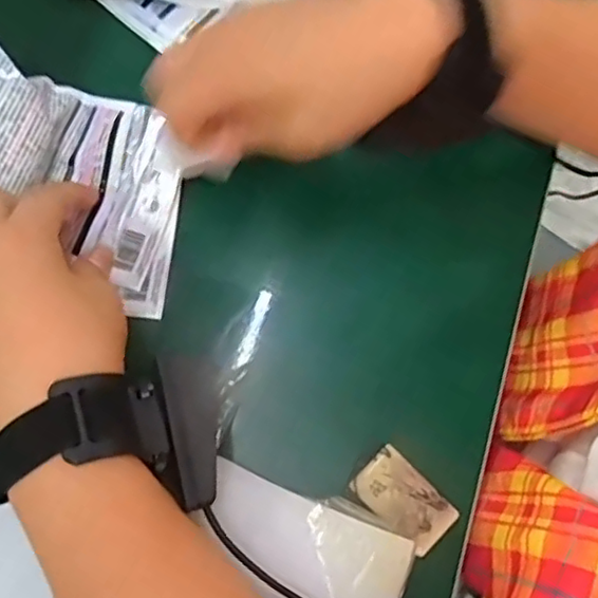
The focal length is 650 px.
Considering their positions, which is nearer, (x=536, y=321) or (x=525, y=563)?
(x=525, y=563)

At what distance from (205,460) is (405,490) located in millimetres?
106

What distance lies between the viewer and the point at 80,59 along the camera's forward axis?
2.229 feet

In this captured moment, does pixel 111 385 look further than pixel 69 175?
No

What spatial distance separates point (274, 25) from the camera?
0.29 meters

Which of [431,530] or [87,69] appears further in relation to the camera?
[87,69]

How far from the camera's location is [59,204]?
12.56 inches

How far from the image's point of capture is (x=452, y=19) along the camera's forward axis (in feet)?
0.87

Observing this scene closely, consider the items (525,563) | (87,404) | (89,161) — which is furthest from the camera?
(89,161)

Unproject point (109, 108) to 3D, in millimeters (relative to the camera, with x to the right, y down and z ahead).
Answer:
(-105, -106, 363)

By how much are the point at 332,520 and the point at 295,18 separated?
0.23 m

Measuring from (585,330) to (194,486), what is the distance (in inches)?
8.63

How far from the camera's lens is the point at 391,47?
0.28m

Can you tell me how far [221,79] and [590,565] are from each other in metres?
0.26

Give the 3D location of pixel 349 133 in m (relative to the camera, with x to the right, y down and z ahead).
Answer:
(0.023, -0.075, 0.297)

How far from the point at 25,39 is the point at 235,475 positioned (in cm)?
54.3

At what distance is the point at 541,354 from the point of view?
0.38 m

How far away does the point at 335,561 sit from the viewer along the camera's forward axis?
30.4 cm

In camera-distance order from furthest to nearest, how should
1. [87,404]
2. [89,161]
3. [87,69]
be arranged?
[87,69] > [89,161] > [87,404]

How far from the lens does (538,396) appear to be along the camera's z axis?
36.7 cm

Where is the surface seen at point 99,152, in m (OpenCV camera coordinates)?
(-0.110, -0.081, 0.361)

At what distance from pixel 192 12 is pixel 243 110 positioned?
12.7 cm

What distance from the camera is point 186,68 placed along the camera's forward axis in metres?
0.30
